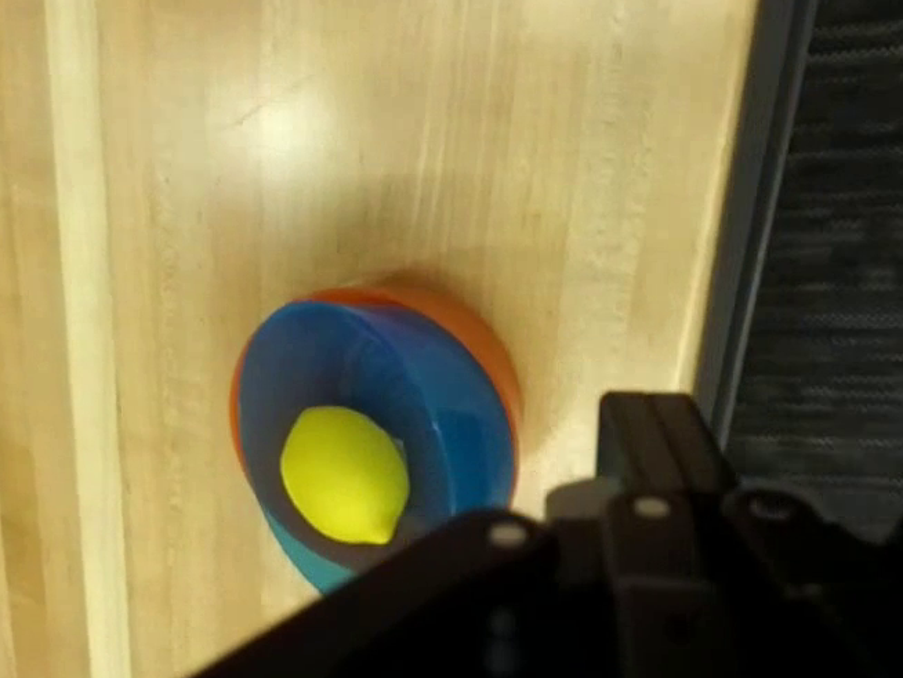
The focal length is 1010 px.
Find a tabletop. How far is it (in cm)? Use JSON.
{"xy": [485, 102], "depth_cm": 37.5}
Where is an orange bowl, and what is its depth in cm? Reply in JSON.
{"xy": [489, 341], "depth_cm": 38.6}
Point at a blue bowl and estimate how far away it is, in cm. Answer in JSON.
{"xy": [442, 406], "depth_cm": 33.1}
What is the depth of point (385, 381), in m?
0.38
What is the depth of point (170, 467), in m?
0.49
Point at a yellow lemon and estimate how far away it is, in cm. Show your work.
Location: (343, 474)
Edges: (283, 446), (406, 505)
Span in the image = sqrt((406 - 283)^2 + (505 - 446)^2) = 136 px
Real span ≈ 5.3 cm
Depth = focal length * real span / span in the image = 1010 * 5.3 / 136 = 39.4 cm
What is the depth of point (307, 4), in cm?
38.9
